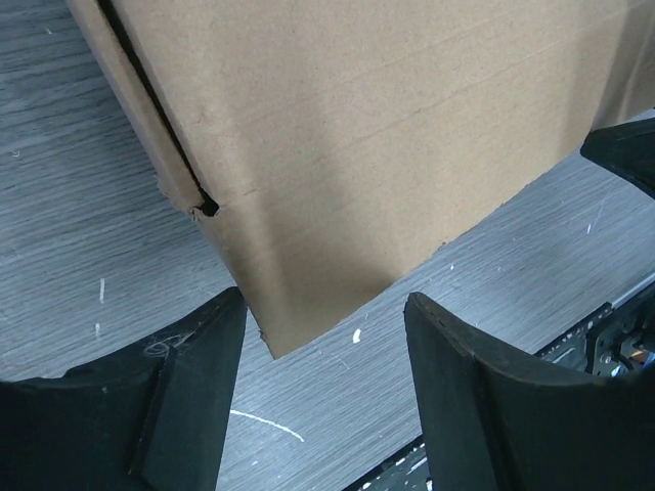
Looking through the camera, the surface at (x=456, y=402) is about 3.5 in away.
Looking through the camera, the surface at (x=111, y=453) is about 2.4 in away.
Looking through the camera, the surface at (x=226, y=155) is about 4.2 in away.
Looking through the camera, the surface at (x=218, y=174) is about 4.2 in away.
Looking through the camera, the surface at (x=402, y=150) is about 5.4 in away.
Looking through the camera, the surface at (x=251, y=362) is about 8.2 in away.
